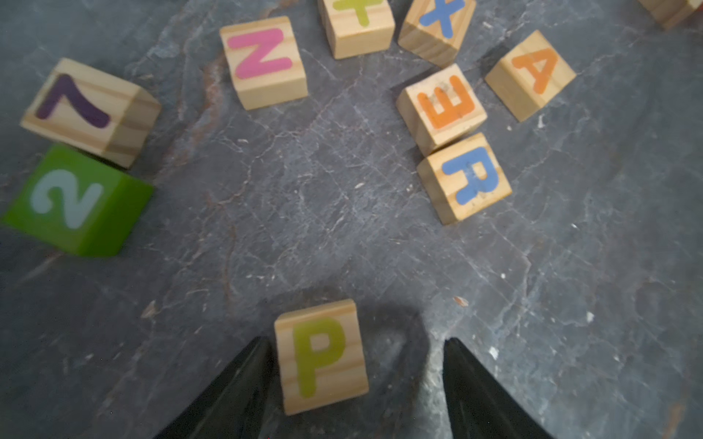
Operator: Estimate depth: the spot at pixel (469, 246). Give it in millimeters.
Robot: 117 millimeters
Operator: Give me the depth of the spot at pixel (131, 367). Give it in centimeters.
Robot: 9.2 centimeters
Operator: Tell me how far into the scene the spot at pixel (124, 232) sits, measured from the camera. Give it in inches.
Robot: 3.8 inches
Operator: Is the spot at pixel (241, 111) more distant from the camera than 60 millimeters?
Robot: yes
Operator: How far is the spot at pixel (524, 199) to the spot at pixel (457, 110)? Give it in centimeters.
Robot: 5.6 centimeters
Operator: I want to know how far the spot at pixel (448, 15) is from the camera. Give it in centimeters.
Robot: 11.9 centimeters
